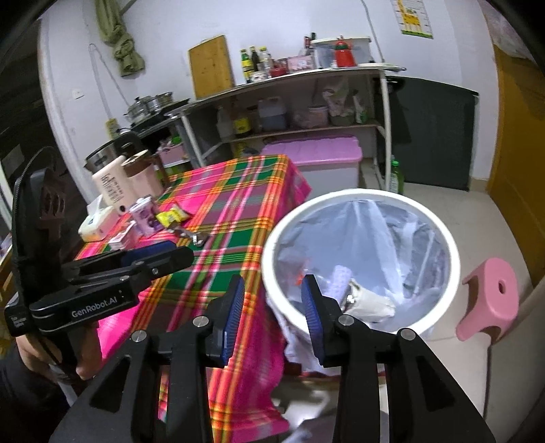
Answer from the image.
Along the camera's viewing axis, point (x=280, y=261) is 27 centimetres out.
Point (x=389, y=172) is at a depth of 87 centimetres.
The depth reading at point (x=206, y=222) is 36 centimetres.
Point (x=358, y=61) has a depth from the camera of 64 centimetres.
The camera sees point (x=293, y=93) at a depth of 109 centimetres.
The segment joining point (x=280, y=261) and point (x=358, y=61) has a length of 94 centimetres.
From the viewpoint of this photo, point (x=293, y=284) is 27 centimetres away.
